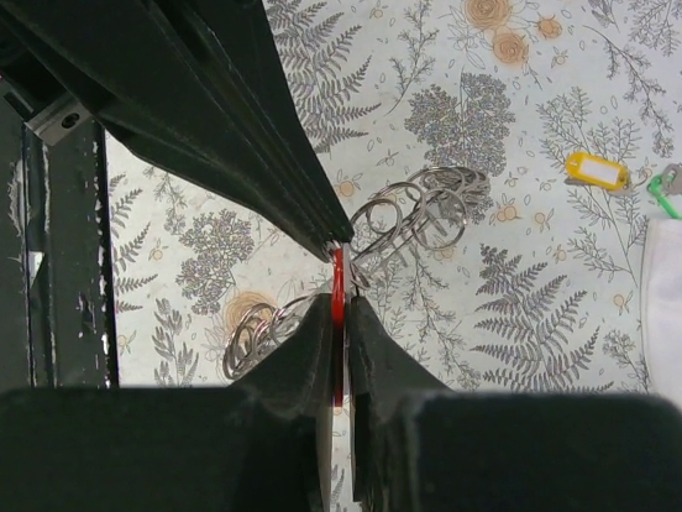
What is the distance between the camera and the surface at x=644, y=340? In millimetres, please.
367 millimetres
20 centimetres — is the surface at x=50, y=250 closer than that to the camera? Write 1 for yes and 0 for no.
0
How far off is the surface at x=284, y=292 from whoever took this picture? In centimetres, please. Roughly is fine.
38 centimetres
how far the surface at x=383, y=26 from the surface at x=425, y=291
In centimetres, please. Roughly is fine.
23 centimetres
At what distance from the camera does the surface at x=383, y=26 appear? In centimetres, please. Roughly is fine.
41 centimetres
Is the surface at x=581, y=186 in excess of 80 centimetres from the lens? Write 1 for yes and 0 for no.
0
